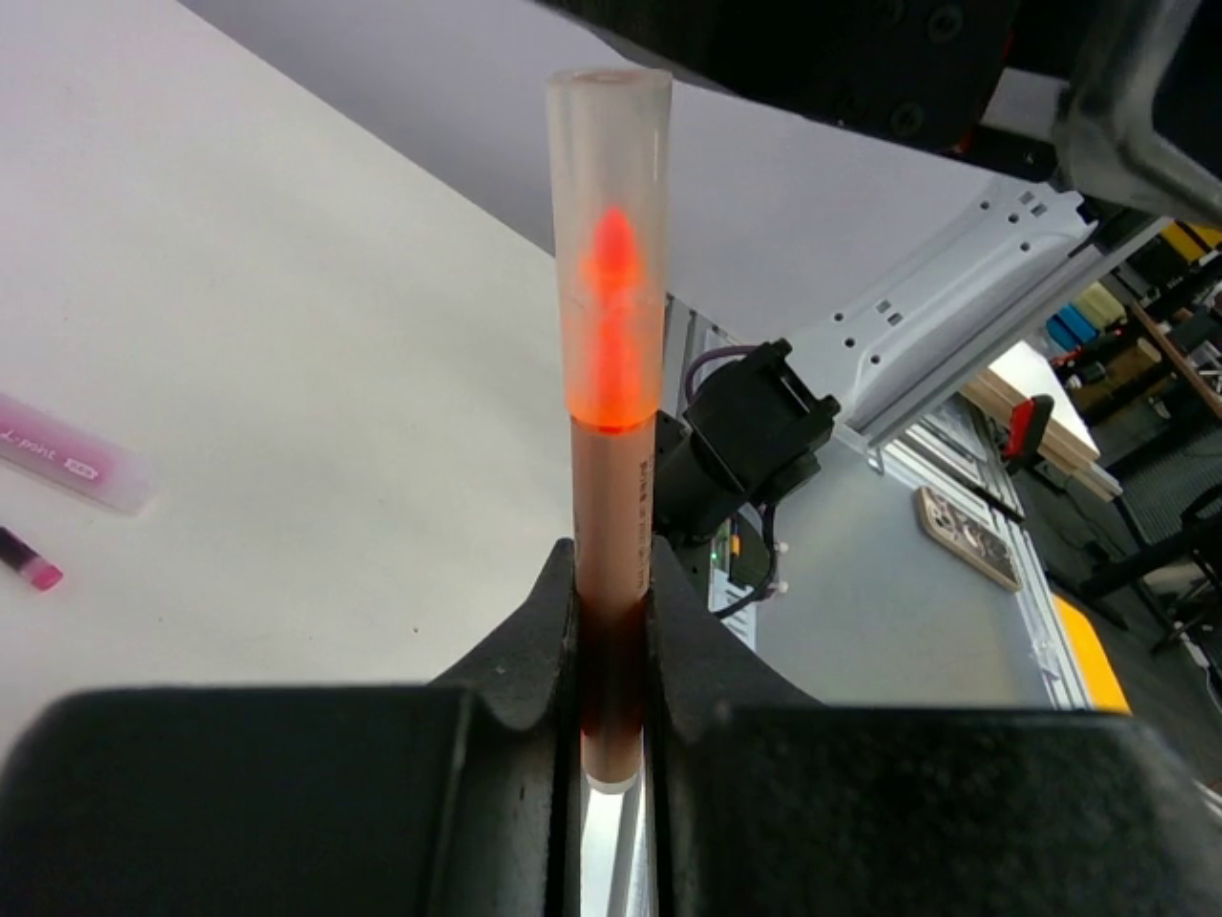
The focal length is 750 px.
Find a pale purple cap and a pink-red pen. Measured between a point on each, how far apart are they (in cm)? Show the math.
Pale purple cap: at (67, 455), depth: about 32.0 cm
Pink-red pen: at (611, 497), depth: about 9.9 cm
Difference across the image: about 23.8 cm
Depth difference = 32.0 - 9.9 = 22.1 cm
Total distance = sqrt(difference across the image^2 + depth difference^2) = sqrt(23.8^2 + 22.1^2) = 32.5 cm
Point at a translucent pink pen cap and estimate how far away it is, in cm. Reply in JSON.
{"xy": [610, 211], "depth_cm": 7.7}
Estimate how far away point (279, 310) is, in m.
0.463
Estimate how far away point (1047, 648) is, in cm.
80.2
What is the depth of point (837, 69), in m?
0.130
